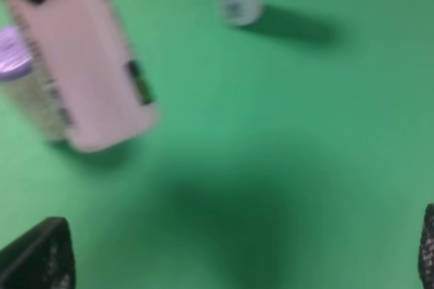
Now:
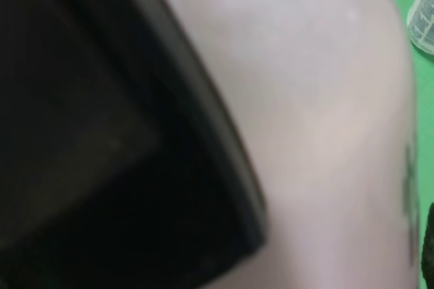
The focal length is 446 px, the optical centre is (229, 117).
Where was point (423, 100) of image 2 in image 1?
[246, 52]
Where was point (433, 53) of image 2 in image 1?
[241, 23]
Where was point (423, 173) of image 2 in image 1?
[255, 88]
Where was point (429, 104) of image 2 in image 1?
[251, 52]
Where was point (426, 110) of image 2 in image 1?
[249, 56]
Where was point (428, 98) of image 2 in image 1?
[249, 50]
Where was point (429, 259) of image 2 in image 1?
on the gripper
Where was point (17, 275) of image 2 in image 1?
on the gripper
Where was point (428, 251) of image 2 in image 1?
on the gripper
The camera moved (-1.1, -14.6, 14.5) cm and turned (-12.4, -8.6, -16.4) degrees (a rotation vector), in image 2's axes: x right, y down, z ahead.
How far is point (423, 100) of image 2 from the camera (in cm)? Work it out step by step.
Match in image 1: (246, 52)
Lens distortion: small
With the camera's turn undone = (246, 52) rotated by (12.4, 8.6, 16.4) degrees = (350, -34)
Shift in y = -34 - 100 = -134 px
Pixels from centre = -34 - 117 = -151 px
Depth = (focal length * move down - pixels from centre * move ahead) / shift = (446 * (-14.6) - (-151) * 14.5) / (-134) = (-6511.6 - (-2189.5)) / (-134) = -4322.1 / (-134) = 32.3 cm
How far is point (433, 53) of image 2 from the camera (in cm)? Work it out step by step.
Match in image 1: (241, 23)
Lens distortion: small
With the camera's turn undone = (241, 23) rotated by (12.4, 8.6, 16.4) degrees = (355, -68)
Shift in y = -68 - 53 = -121 px
Pixels from centre = -68 - 117 = -185 px
Depth = (focal length * move down - pixels from centre * move ahead) / shift = (446 * (-14.6) - (-185) * 14.5) / (-121) = (-6511.6 - (-2682.5)) / (-121) = -3829.1 / (-121) = 31.6 cm
